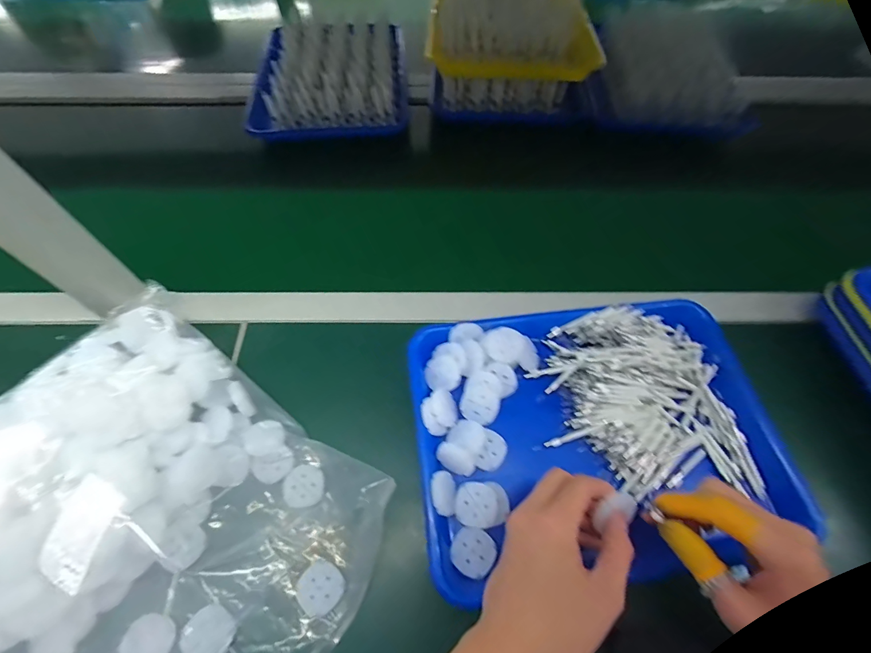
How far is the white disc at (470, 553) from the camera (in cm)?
33.2
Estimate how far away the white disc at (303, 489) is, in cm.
36.0
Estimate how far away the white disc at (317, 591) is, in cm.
32.3
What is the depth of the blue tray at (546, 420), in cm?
38.8
